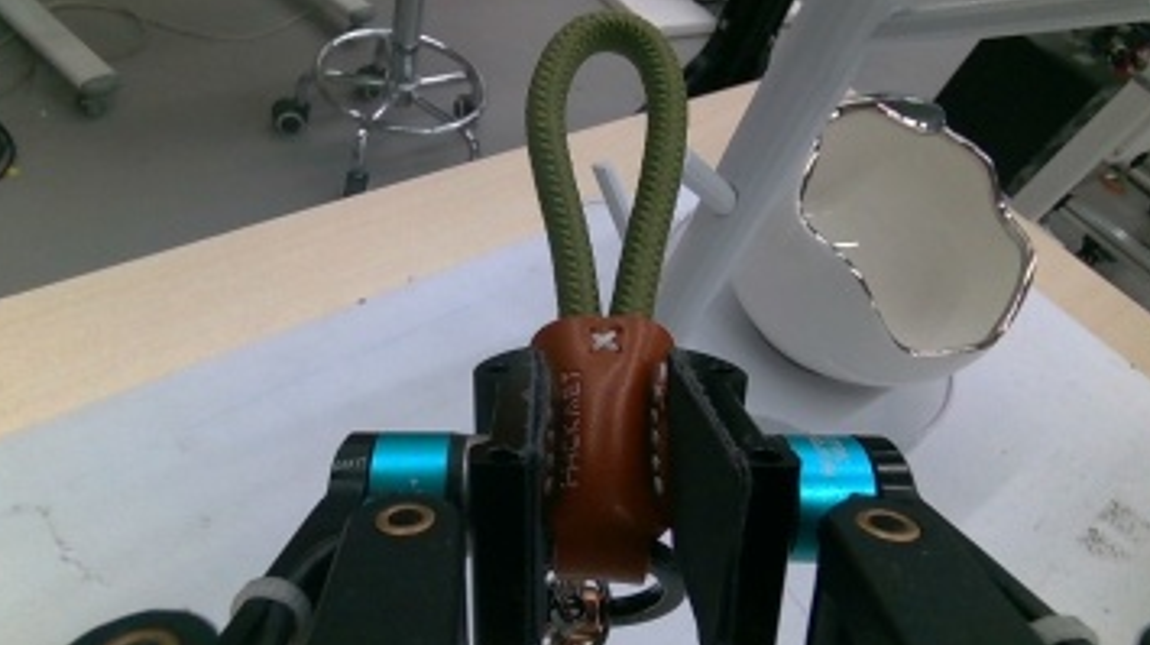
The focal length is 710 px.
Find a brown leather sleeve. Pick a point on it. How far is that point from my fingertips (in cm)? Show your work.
Where the fingertips would meet: pixel (594, 422), depth ≈ 11.4 cm
Brown leather sleeve: pixel (604, 351), depth ≈ 10.2 cm
Forward = object depth - fingertip depth = 10.2 - 11.4 = -1.2 cm
Right of the fingertips ≈ 0.0 cm
Down from the fingertips ≈ -1.1 cm
Total distance = sqrt(forward^2 + right^2 + down^2) = sqrt((-1.2)^2 + 0.0^2 + (-1.1)^2) = 1.6 cm
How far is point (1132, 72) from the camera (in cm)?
157.1
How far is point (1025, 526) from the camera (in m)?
0.337
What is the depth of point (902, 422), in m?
0.337
